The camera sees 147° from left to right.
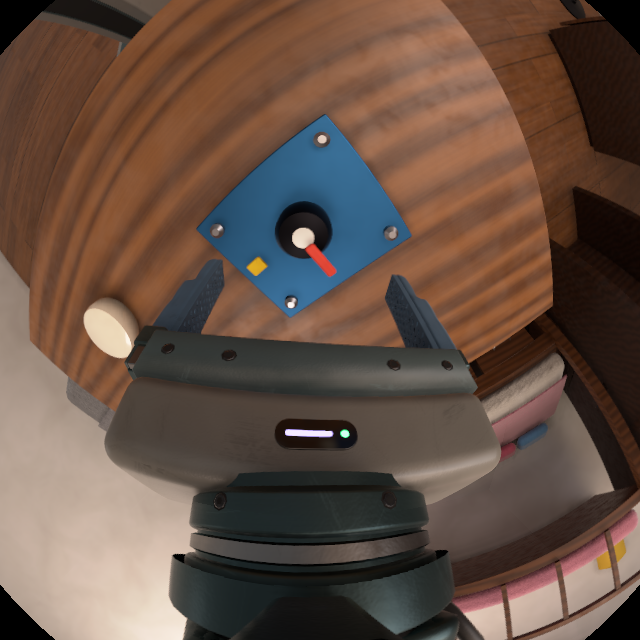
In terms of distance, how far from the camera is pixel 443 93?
0.521ft

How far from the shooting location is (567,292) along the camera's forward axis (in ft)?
2.58

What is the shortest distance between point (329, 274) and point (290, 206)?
76 millimetres

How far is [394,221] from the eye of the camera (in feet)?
0.80

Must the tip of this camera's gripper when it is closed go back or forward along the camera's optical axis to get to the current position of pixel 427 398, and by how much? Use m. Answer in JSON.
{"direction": "back", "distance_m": 0.096}

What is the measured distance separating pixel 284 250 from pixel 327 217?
0.05 metres

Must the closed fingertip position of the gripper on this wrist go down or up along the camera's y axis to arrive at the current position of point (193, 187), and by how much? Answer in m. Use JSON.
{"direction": "up", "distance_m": 0.113}

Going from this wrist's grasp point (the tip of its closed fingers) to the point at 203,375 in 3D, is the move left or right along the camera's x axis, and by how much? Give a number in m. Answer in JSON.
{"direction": "left", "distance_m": 0.024}

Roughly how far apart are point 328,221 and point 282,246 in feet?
0.16

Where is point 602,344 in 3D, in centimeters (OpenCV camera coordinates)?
(128.0, 11.1, 60.2)

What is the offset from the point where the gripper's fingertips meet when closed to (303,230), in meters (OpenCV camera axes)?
(-0.006, -0.053, 0.052)

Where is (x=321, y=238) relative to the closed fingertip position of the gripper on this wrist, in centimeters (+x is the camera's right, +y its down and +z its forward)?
(1.0, -4.8, 6.2)

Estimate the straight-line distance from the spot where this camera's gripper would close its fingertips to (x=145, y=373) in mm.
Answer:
118

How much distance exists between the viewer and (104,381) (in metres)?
0.41

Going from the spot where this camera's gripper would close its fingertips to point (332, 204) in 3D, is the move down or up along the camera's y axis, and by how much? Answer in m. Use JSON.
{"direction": "up", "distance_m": 0.088}

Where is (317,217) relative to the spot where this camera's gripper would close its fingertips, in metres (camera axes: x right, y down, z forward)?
(0.006, -0.065, 0.050)

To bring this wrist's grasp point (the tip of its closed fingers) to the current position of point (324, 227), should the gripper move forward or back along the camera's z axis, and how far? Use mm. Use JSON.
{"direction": "forward", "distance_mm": 56}

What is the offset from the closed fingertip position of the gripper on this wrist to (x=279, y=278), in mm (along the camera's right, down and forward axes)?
(-38, -20, 120)

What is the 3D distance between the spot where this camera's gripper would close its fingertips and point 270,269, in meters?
0.13

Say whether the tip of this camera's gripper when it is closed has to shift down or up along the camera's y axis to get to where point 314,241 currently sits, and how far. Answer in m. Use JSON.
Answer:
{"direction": "up", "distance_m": 0.045}
